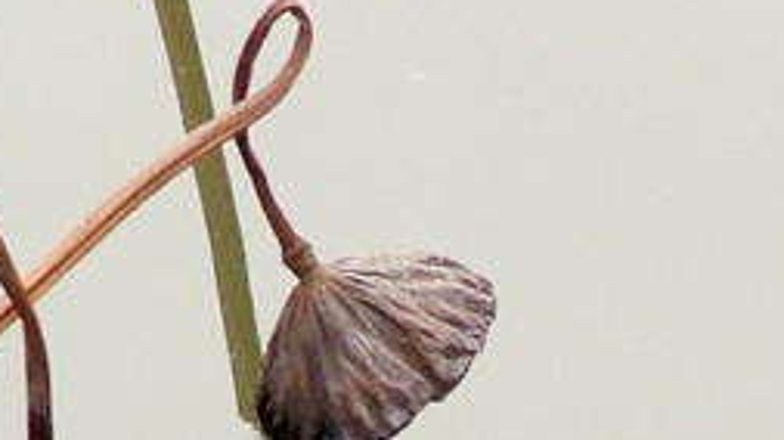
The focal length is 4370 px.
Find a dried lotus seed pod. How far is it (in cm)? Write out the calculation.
Pixel: (370, 351)
Endpoints: (264, 426), (475, 274)
Apparent size = √((475 - 264)² + (426 - 274)²) = 260 px
Real size ≈ 9.4 cm
Distance from the camera = focal length · real size / apparent size = 4370 · 9.4 / 260 = 158.0 cm
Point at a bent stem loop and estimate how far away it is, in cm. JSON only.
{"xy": [51, 271], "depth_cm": 160.7}
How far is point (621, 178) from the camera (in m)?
1.798
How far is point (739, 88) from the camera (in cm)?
185.1
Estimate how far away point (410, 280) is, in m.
1.598
